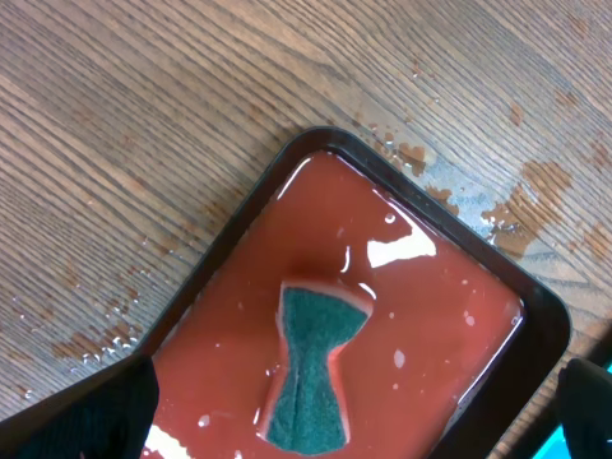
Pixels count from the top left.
Input: Left/right offset of the wet black-rimmed red tray at (x=508, y=383) with respect to the end effector?
Output: The lateral move that lines the hand up with the wet black-rimmed red tray at (x=508, y=383) is 9.3 centimeters to the right.
Input: would 8 centimeters of forward travel leave the gripper short of the sponge
Output: yep
Input: to reach the sponge do the jaws go right?
Output: nope
Input: How far forward until the jaws are level with the wet black-rimmed red tray at (x=508, y=383)?
Output: The axial distance from the jaws to the wet black-rimmed red tray at (x=508, y=383) is 11.6 centimeters.
